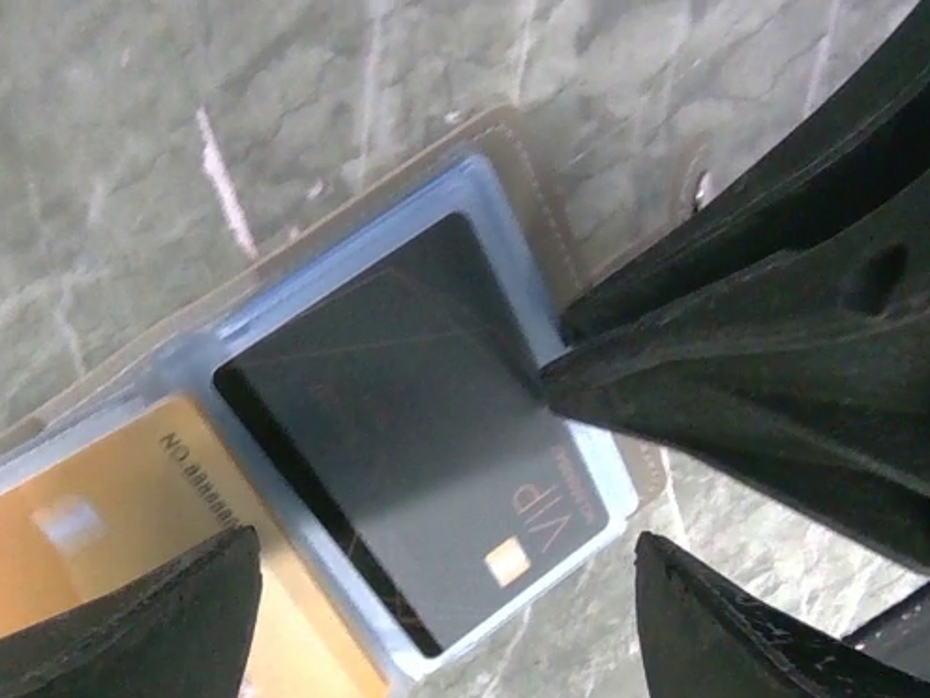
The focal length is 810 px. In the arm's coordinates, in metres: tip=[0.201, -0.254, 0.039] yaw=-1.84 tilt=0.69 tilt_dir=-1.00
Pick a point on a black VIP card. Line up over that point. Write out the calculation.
Black VIP card: at (389, 404)
Going straight down, the gripper lands at: (403, 505)
Error right in the image ≈ -0.002 m
Error up in the image ≈ 0.022 m
Image right, in the arm's axes = (cos(yaw), sin(yaw)) = (cos(-1.84), sin(-1.84)) = (-0.266, -0.964)
Image up, in the arm's axes = (-sin(yaw), cos(yaw)) = (0.964, -0.266)
Move = error right × image right + error up × image up = -0.002 × (-0.266, -0.964) + 0.022 × (0.964, -0.266) = (0.022, -0.004) m
Target = tip + move = (0.201, -0.254) + (0.022, -0.004) = (0.223, -0.258) m
Distance to move = √(0.022² + (-0.004)²) = 0.022 m
Lined up already (within 0.02 m)? 0.022 ≥ 0.02, so no
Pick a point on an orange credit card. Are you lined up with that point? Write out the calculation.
Orange credit card: at (51, 545)
Going straight down, the gripper lands at: (403, 505)
Error right in the image ≈ -0.064 m
Error up in the image ≈ 0.003 m
Image right, in the arm's axes = (cos(yaw), sin(yaw)) = (cos(-1.84), sin(-1.84)) = (-0.266, -0.964)
Image up, in the arm's axes = (-sin(yaw), cos(yaw)) = (0.964, -0.266)
Move = error right × image right + error up × image up = -0.064 × (-0.266, -0.964) + 0.003 × (0.964, -0.266) = (0.020, 0.061) m
Target = tip + move = (0.201, -0.254) + (0.020, 0.061) = (0.221, -0.193) m
Distance to move = √(0.020² + 0.061²) = 0.064 m
Lined up (within 0.02 m)? 0.064 ≥ 0.02, so no
